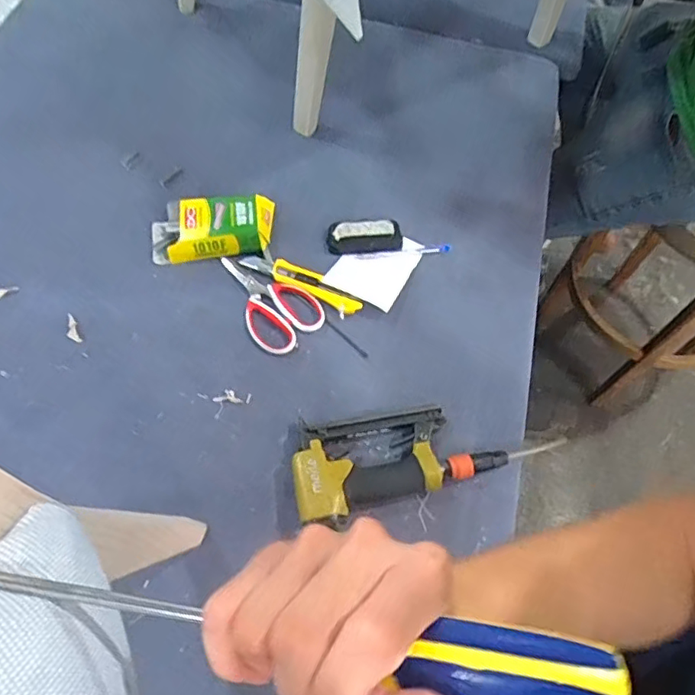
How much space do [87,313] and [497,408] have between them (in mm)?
570

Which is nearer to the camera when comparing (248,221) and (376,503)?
(376,503)

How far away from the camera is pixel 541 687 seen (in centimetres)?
20.2

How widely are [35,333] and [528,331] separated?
684mm

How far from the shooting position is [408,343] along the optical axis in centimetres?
79.3

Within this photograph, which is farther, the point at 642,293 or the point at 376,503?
the point at 642,293

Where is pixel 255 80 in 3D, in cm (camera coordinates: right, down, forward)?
(-15.8, -45.9, 98.6)

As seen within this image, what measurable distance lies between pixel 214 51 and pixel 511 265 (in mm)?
661

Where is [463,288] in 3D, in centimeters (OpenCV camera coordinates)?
(17.3, -8.8, 85.0)

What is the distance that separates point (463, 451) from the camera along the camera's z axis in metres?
0.733

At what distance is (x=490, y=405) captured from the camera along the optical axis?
2.512 ft

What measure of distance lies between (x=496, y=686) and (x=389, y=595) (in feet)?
0.166

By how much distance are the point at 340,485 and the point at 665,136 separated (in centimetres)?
81.8

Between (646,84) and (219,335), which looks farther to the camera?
(646,84)

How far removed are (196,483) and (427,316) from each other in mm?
382

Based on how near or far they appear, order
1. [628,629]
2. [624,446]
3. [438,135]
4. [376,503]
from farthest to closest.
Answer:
[624,446] > [438,135] > [376,503] > [628,629]

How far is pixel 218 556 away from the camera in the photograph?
2.138 ft

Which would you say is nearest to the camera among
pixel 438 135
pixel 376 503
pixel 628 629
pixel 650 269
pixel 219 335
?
pixel 628 629

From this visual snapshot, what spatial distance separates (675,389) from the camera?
5.409 feet

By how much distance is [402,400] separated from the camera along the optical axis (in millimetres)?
750

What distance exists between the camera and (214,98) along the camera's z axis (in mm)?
970

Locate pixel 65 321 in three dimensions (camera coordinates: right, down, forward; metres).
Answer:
(-0.381, -0.035, 0.774)

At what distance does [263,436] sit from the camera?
718mm
